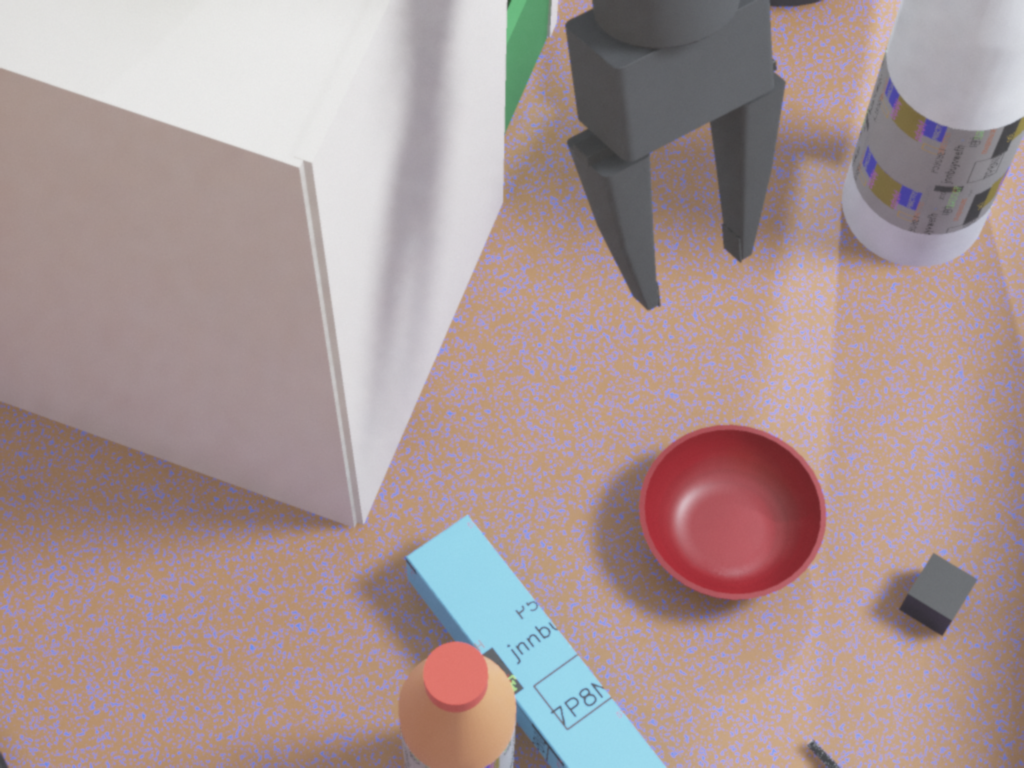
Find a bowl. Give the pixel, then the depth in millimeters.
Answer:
(732, 512), 1189 millimeters

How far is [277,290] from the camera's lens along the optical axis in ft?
3.08

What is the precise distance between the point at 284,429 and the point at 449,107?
19.0 cm

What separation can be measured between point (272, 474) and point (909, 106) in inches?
15.83

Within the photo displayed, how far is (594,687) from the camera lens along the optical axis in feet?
3.64

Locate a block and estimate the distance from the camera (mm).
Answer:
(938, 594), 1145 mm

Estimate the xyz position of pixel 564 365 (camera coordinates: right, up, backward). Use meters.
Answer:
(0.031, 0.011, -1.231)

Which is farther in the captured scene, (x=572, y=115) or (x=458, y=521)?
(x=572, y=115)

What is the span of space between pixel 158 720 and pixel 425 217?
0.31 metres

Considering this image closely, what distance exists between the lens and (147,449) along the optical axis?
119.7 centimetres

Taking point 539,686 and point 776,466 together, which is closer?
point 539,686

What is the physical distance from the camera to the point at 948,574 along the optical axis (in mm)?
1150

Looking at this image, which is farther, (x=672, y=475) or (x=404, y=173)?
(x=672, y=475)

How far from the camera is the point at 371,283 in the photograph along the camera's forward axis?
1001mm

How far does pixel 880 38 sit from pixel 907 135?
202 millimetres

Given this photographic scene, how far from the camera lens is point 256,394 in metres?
1.06

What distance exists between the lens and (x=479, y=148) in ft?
3.77

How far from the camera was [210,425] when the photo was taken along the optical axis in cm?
112.4

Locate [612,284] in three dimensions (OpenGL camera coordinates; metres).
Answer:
(0.060, 0.060, -1.254)
